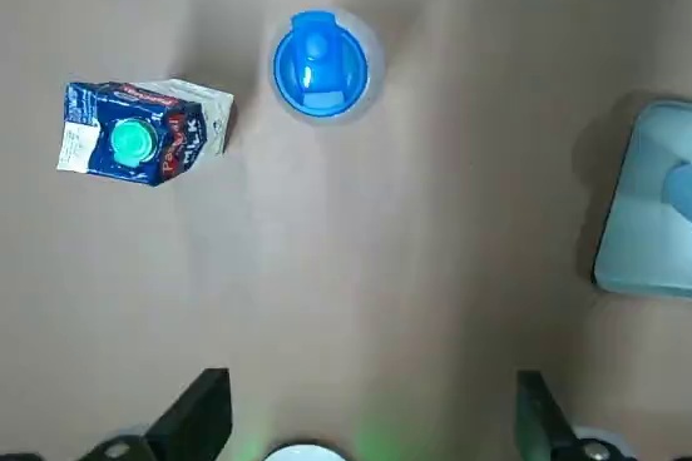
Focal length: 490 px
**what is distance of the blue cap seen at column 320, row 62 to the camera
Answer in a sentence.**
The distance from the camera to the blue cap seen at column 320, row 62 is 31.3 centimetres.

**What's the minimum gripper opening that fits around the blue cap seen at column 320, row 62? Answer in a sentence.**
A gripper closing on the blue cap seen at column 320, row 62 needs an opening of about 6.0 centimetres.

